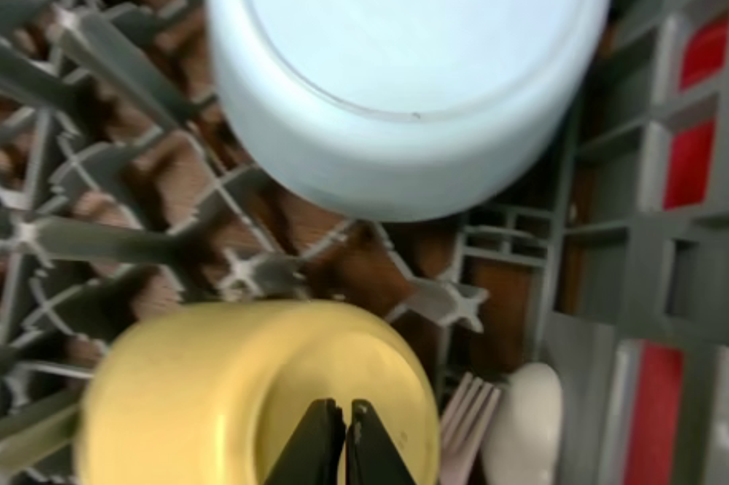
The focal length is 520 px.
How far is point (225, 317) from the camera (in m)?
0.12
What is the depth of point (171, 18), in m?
0.20
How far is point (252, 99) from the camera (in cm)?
12.4
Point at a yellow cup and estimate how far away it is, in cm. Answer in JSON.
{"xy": [214, 372], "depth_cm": 10.1}
